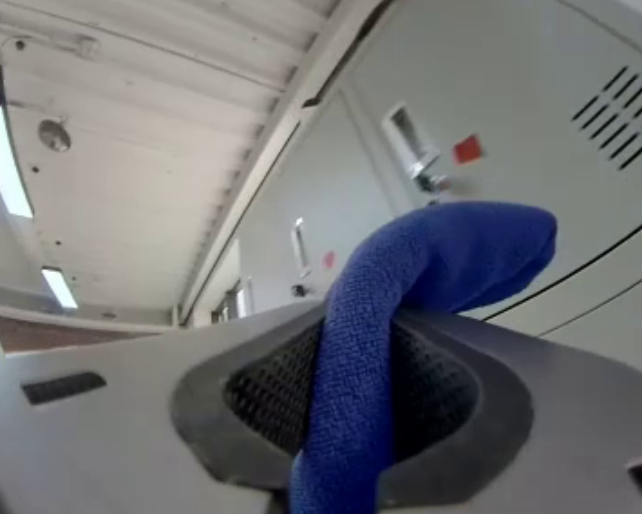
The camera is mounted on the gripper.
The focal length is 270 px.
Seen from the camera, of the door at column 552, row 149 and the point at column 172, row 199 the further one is the point at column 172, row 199.
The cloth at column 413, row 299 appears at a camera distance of 4.1 inches.
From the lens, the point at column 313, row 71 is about 47.6 inches away.
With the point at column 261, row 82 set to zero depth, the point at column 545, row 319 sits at -47.7 inches.
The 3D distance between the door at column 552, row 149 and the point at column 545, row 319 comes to 5.5 inches.
